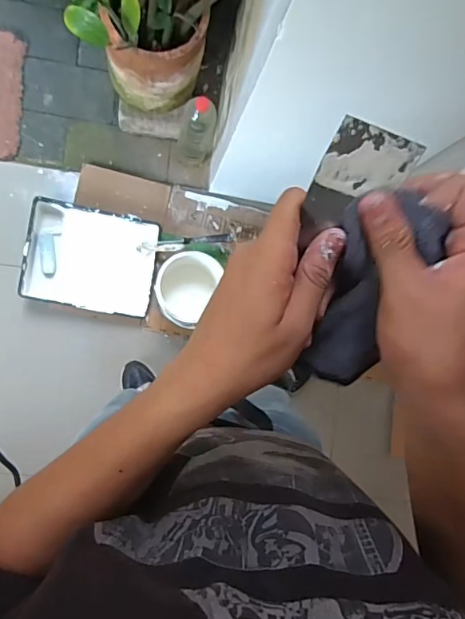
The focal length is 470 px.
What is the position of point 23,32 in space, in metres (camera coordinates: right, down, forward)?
(-0.595, -0.777, 1.360)

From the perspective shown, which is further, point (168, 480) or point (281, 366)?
point (168, 480)

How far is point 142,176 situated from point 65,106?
0.987ft

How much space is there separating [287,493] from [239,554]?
0.237ft

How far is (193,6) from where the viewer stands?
43.66 inches

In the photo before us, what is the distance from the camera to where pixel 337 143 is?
0.792 feet

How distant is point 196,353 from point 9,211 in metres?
1.216

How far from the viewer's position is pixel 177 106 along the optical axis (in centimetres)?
135.1

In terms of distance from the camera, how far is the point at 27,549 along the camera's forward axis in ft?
0.973

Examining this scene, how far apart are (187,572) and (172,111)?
1.305 metres

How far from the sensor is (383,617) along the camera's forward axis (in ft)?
0.767

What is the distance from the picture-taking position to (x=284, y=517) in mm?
317

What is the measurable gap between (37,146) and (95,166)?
0.586ft

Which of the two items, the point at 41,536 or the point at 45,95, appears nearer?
the point at 41,536

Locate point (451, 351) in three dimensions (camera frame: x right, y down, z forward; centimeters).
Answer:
(11.5, 2.4, 25.6)

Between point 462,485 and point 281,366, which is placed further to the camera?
point 462,485

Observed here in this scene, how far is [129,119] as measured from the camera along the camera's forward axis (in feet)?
4.399

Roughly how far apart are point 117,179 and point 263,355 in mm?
1247

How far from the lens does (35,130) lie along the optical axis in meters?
1.375

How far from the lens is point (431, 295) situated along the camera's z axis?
253 millimetres

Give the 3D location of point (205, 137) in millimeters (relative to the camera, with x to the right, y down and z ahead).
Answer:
(-77, -459, 1313)

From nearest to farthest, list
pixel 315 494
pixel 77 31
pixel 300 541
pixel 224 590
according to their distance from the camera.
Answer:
pixel 224 590 → pixel 300 541 → pixel 315 494 → pixel 77 31

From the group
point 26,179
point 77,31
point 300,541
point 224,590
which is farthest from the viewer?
point 26,179
